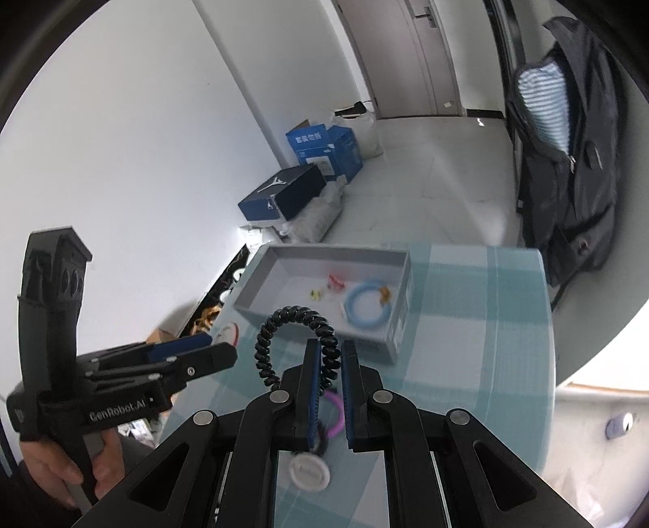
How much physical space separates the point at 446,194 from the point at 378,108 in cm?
159.4

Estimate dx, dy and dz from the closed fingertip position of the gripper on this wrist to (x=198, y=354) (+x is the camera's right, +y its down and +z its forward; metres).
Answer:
(-0.085, 0.009, 0.008)

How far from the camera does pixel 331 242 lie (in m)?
1.064

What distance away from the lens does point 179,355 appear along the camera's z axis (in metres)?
0.125

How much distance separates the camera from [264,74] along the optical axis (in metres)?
1.007

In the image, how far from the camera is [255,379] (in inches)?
10.82

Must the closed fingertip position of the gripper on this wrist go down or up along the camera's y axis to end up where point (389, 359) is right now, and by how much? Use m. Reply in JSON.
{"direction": "down", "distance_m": 0.035}

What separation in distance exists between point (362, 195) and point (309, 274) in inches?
39.66

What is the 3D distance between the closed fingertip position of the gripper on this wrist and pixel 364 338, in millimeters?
71

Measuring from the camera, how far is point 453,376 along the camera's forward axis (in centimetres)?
20.3

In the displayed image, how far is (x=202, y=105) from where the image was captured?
78.5 centimetres

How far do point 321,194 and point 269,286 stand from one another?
0.899 metres

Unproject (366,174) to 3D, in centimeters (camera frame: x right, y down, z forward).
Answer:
(20.2, -62.8, 136.3)

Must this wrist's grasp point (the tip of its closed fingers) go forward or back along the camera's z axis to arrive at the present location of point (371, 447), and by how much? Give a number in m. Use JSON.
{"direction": "back", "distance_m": 0.068}

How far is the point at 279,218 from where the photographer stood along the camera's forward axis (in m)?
1.010

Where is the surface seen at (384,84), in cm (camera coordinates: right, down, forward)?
(49.1, -182.0, 174.7)

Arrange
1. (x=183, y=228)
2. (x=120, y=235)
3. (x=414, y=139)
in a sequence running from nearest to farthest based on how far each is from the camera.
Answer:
(x=120, y=235) < (x=183, y=228) < (x=414, y=139)

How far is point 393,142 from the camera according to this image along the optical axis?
5.128ft

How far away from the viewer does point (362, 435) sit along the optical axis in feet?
0.199

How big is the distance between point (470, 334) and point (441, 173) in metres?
1.210

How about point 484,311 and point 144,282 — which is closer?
point 484,311

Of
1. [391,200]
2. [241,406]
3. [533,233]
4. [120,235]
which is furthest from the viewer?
[391,200]

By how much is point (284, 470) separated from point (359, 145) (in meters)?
1.575

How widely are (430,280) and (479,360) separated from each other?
110mm

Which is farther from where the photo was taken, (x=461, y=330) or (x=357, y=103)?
(x=357, y=103)

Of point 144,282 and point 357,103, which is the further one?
point 357,103

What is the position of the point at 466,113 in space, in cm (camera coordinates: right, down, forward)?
(118.6, -147.7, 159.1)
